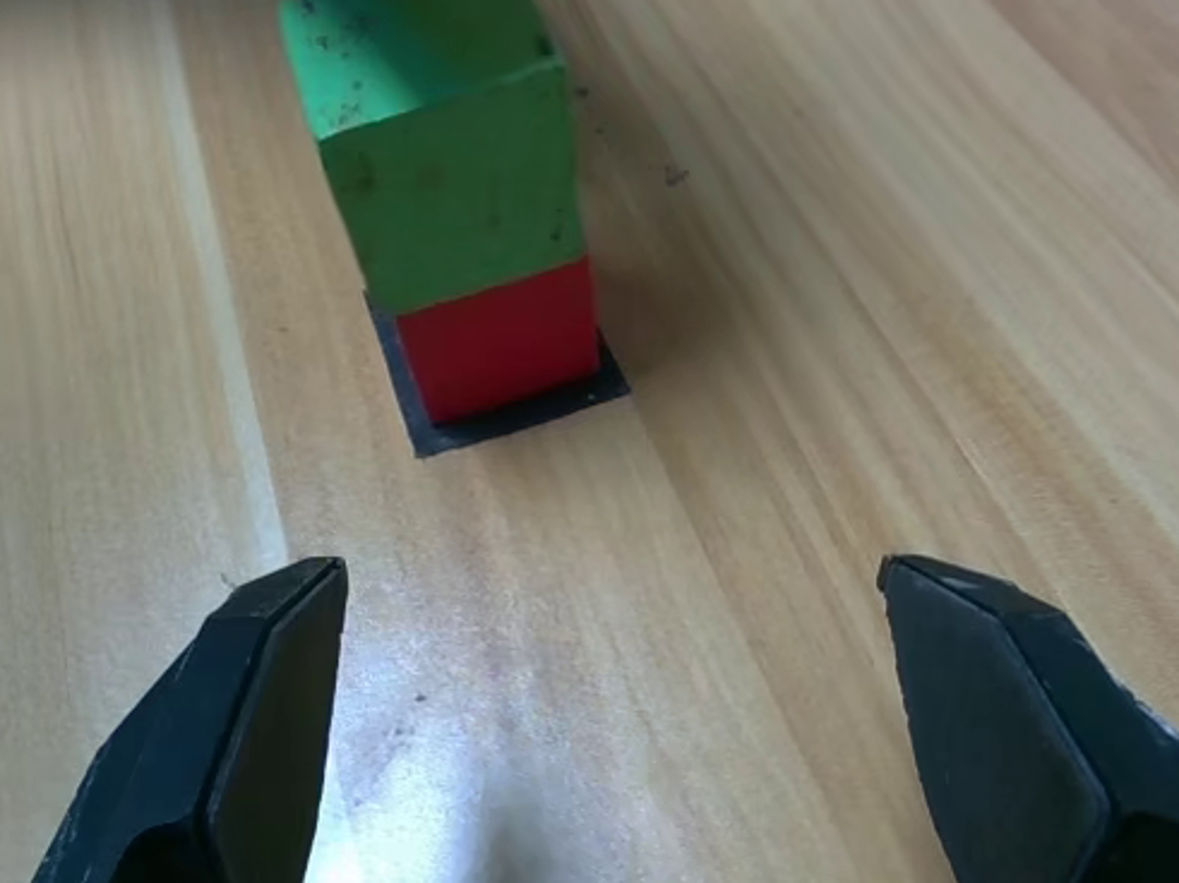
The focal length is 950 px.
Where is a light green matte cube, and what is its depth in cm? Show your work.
Position in the image: (459, 183)
Edges: (323, 159), (568, 90)
Size in the image = √((568 − 323)² + (159 − 90)²) = 255 px
Actual size ≈ 3.7 cm
Distance = focal length × actual size ÷ size in the image = 950 × 3.7 ÷ 255 = 13.8 cm
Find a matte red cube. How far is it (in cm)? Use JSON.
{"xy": [498, 339], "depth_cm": 18.3}
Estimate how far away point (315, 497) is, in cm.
19.9
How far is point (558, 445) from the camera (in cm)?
19.7
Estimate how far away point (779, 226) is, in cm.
21.7
